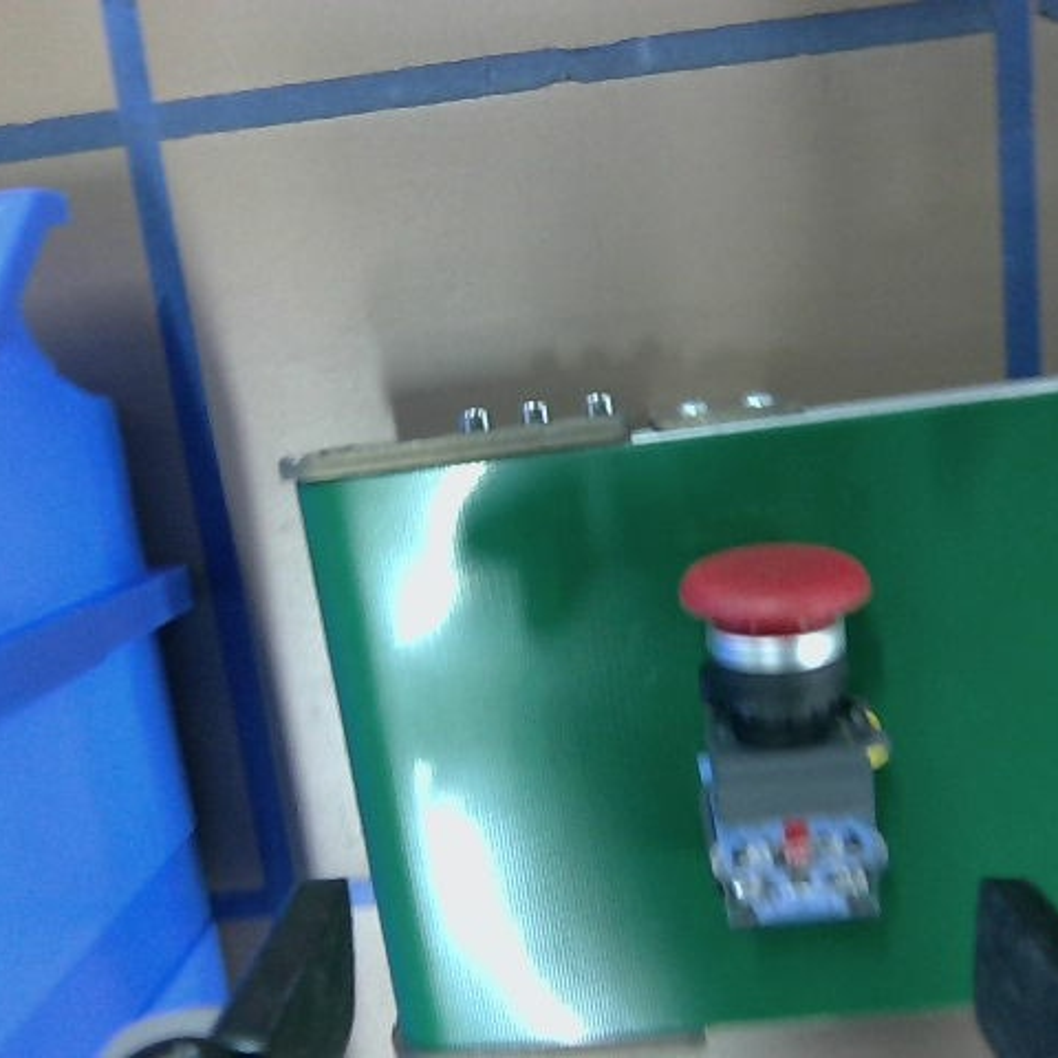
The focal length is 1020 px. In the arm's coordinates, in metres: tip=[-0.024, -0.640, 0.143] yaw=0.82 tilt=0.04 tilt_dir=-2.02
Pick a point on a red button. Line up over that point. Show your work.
Red button: at (761, 589)
Going straight down, the gripper lands at: (661, 733)
Error right in the image: about 0.022 m
Error up in the image: about 0.036 m
Image right, in the arm's axes = (cos(yaw), sin(yaw)) = (cos(0.82), sin(0.82)) = (0.682, 0.731)
Image up, in the arm's axes = (-sin(yaw), cos(yaw)) = (-0.731, 0.682)
Move = error right * image right + error up * image up = 0.022 * (0.682, 0.731) + 0.036 * (-0.731, 0.682) = (-0.011, 0.041) m
Target = tip + move = (-0.024, -0.640) + (-0.011, 0.041) = (-0.035, -0.599) m
Length of the move = sqrt((-0.011)^2 + 0.041^2) = 0.042 m
Already lined up (within 0.02 m)? 0.042 >= 0.02, so no
